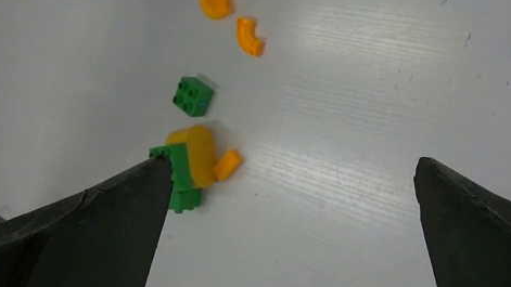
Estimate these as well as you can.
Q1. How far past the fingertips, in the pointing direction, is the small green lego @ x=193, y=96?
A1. 20.7 centimetres

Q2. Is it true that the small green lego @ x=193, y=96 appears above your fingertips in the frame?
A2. yes

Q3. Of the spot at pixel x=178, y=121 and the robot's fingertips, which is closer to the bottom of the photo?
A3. the robot's fingertips

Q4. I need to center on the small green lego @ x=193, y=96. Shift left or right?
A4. left

